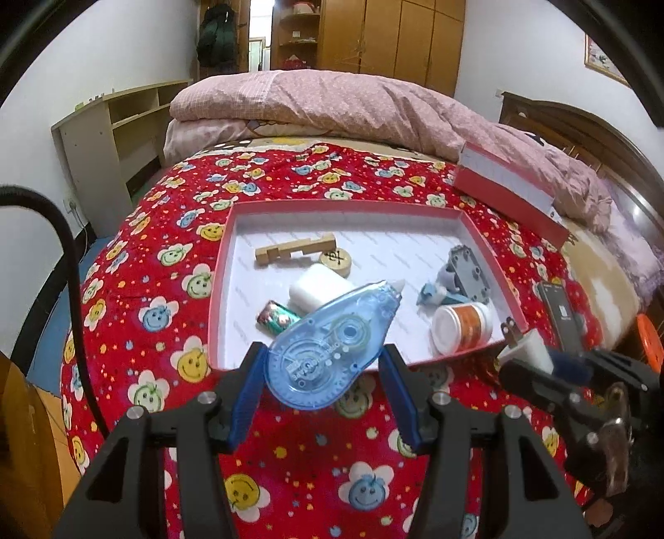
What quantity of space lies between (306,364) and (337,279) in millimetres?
113

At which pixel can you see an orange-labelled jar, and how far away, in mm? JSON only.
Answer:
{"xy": [463, 328], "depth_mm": 171}

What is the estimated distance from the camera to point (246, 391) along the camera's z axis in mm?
85

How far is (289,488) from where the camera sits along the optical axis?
132 mm

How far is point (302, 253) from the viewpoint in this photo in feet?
0.826

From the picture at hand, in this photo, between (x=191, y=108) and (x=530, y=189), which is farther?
(x=191, y=108)

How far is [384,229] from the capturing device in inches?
11.27

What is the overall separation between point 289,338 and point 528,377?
126 millimetres

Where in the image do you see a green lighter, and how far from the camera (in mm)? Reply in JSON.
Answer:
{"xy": [277, 317], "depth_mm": 195}

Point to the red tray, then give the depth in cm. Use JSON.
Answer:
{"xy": [218, 290], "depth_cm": 19.0}

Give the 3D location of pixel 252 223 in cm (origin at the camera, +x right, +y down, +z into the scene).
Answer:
(-7.3, -6.4, 26.2)

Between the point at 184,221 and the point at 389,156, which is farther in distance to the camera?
the point at 389,156

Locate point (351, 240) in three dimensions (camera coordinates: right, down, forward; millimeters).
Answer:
(33, -46, 270)

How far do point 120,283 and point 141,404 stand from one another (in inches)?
5.15

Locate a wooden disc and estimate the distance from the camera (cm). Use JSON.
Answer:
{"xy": [335, 261], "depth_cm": 23.3}

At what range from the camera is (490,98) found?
5.207ft

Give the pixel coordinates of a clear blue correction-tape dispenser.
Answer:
(332, 344)

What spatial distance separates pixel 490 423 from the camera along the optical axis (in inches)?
2.46

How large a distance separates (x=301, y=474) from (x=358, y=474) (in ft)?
0.133

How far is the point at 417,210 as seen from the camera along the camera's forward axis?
0.277 meters

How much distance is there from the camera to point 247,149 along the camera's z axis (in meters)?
0.491

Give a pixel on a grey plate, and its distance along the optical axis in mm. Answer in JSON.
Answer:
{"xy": [471, 274], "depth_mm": 240}

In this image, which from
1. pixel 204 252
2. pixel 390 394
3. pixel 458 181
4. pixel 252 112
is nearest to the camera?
pixel 390 394
